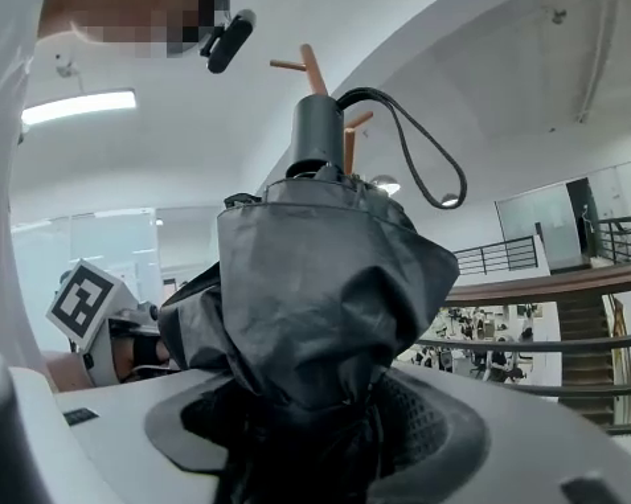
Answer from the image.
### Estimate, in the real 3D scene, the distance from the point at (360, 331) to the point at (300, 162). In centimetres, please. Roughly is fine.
roughly 10 centimetres

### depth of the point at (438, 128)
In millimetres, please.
Estimated at 3043 millimetres.

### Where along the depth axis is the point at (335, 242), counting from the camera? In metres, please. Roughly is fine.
The depth is 0.07 metres.

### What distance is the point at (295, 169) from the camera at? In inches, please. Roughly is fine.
Roughly 4 inches.

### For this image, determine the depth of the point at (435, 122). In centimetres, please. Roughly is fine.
It's about 290 centimetres away.

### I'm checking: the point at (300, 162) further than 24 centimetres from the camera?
nope

